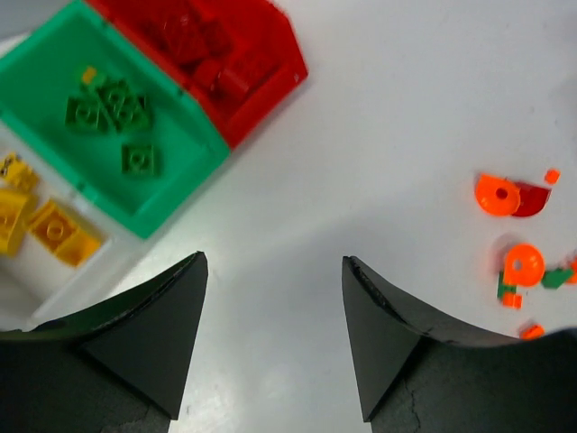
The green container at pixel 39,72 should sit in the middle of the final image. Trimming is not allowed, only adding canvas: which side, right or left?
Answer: left
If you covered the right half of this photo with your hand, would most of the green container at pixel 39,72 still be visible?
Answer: yes
